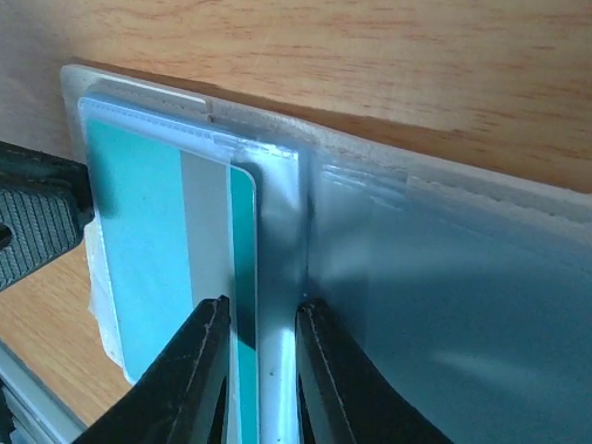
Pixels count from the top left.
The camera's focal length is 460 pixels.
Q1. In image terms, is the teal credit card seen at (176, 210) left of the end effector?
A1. Yep

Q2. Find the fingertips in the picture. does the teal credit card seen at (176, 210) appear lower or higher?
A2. Higher

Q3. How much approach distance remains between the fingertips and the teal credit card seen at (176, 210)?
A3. 0.016m

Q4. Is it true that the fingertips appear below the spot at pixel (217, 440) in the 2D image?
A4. Nope

